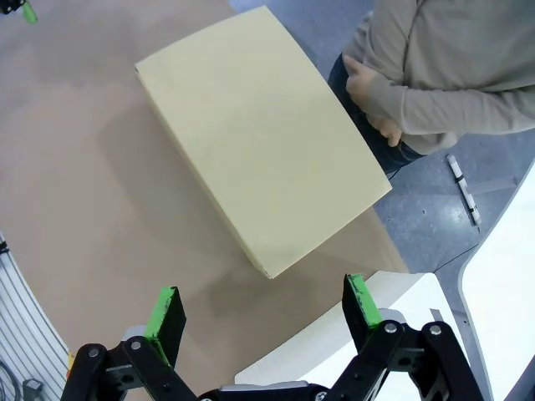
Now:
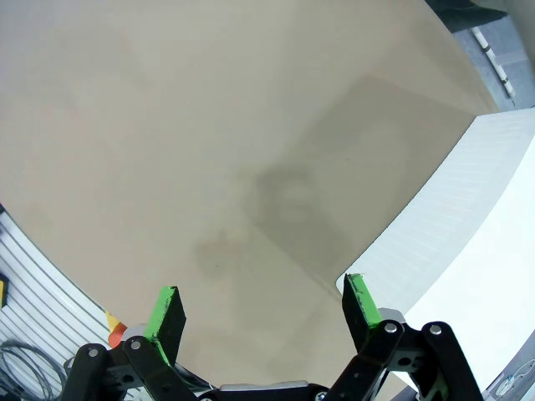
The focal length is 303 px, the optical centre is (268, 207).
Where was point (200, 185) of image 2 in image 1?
[150, 290]
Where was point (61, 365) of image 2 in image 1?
[20, 382]
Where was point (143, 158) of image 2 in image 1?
[117, 262]
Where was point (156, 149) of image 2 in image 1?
[127, 259]
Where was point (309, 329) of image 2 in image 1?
out of view
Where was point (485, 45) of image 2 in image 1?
[457, 175]
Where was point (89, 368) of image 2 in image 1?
on the gripper
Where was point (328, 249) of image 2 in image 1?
[231, 352]
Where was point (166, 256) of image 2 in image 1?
[119, 329]
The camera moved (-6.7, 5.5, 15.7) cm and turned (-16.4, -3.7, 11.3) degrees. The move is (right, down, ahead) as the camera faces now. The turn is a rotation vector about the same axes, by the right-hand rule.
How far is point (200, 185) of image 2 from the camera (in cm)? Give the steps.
Same point in image 1: (150, 290)
Lens distortion: too large to triangulate
Depth ≈ 32.0 cm
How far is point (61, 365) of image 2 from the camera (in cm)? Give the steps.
Same point in image 1: (20, 382)
Lens distortion: too large to triangulate
Depth ≈ 47.1 cm
